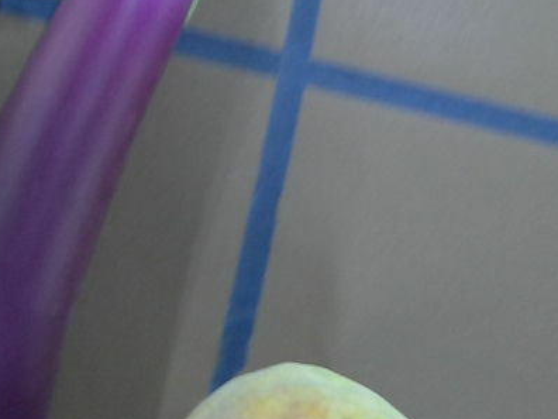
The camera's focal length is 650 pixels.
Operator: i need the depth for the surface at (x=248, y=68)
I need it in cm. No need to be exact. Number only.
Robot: 22
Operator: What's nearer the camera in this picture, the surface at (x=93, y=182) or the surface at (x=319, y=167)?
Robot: surface at (x=93, y=182)
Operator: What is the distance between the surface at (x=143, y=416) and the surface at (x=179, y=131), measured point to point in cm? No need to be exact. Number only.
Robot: 9
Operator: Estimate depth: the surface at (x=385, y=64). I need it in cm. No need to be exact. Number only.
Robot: 23
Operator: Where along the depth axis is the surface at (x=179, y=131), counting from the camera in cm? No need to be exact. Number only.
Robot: 22
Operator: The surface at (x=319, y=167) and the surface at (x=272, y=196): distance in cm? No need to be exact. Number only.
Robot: 2
